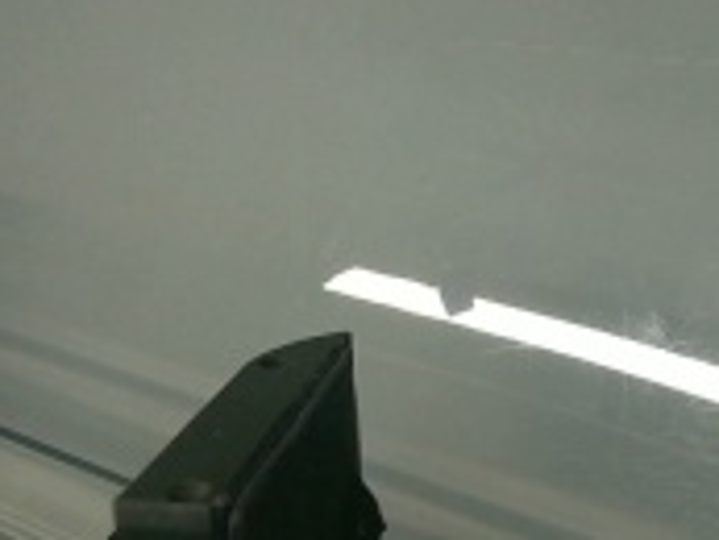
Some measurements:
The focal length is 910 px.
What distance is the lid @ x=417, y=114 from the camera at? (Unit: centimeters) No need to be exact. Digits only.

14

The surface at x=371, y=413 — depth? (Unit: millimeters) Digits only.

131

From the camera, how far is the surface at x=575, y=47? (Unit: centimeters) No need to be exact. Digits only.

13

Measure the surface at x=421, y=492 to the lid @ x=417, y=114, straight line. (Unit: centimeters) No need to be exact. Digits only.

6

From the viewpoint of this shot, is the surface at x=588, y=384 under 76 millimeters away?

no

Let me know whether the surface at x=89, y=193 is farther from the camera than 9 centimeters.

yes

